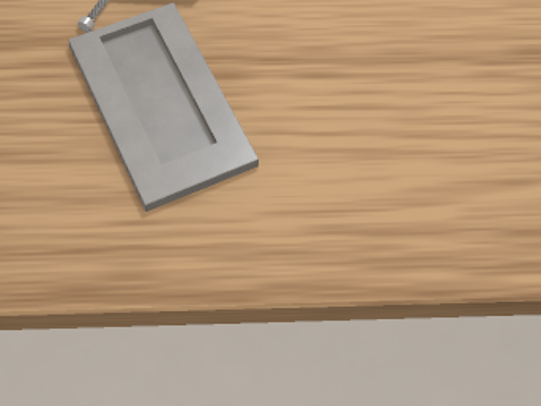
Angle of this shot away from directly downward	27 deg
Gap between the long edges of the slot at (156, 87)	4.1 cm
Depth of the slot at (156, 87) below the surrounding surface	0.8 cm
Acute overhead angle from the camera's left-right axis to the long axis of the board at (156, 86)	64 deg
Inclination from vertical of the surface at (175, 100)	90 deg
